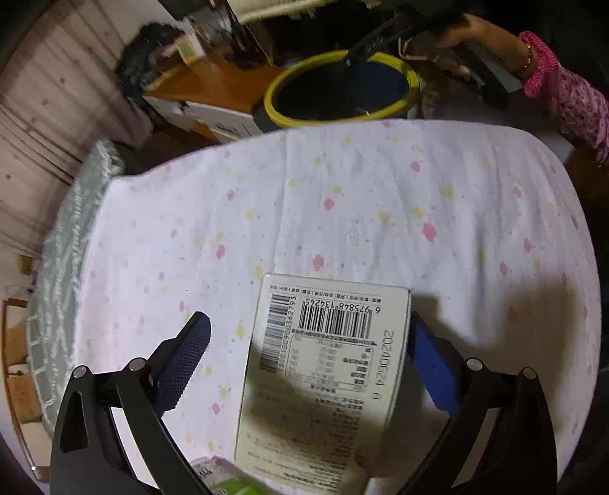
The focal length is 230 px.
quick check: pixel (464, 263) or pixel (266, 102) closer to cam?
Answer: Pixel (464, 263).
quick check: pixel (216, 346) or pixel (495, 299) closer to cam?
Answer: Pixel (495, 299).
quick check: pixel (290, 279) or pixel (389, 162) closer to cam?
Answer: Pixel (290, 279).
distance camera pixel (225, 181)
Roughly is fine.
Answer: 0.20 metres.
